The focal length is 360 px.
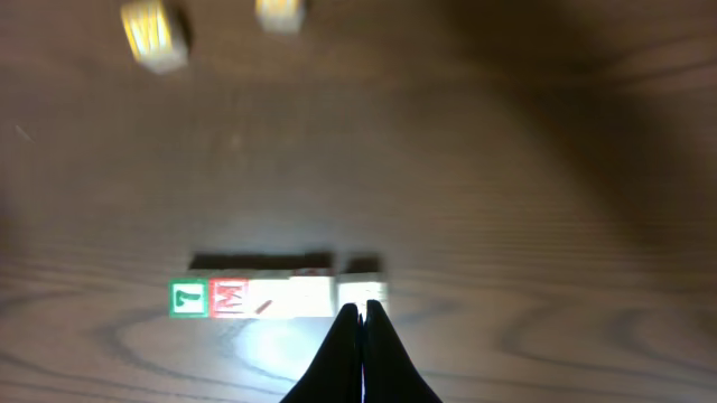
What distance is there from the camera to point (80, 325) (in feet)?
0.99

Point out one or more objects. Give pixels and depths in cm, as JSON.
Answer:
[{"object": "white character", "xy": [188, 297], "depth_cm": 27.0}, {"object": "plain whitish block", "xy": [312, 297], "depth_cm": 27.1}, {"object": "red stroke", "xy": [269, 297], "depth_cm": 27.1}]

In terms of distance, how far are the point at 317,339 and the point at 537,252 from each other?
196mm

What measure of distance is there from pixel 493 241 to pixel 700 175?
181 millimetres

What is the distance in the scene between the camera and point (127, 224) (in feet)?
0.98

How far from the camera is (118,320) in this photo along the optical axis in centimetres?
30.1

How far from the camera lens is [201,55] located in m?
0.29

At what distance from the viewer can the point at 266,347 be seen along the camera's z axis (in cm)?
30.2

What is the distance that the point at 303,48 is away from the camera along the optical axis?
29.3 centimetres

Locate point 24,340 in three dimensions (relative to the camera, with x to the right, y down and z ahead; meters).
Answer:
(-0.276, 0.118, 0.301)

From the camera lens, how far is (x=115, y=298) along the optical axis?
300 millimetres

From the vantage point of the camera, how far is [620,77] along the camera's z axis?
29.6 centimetres

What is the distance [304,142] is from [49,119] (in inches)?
8.21

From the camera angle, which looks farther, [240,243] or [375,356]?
[240,243]

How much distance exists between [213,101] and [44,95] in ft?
0.45

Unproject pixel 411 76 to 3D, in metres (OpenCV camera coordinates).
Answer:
(0.046, -0.100, 0.295)

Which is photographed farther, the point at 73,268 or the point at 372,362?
the point at 73,268
